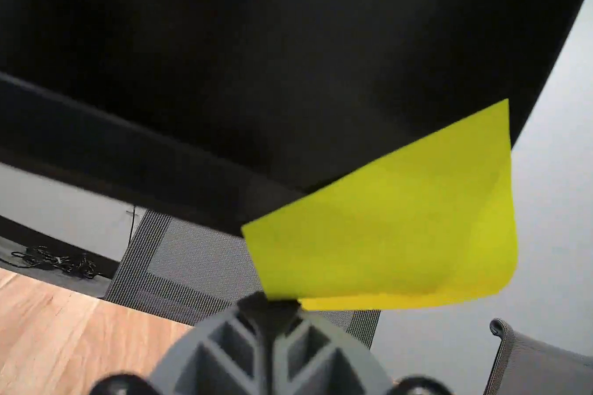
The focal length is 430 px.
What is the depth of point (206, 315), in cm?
70.8
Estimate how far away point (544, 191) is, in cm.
163.6
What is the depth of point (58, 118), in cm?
6.7
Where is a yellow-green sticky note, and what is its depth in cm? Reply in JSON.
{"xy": [416, 230], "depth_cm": 10.6}
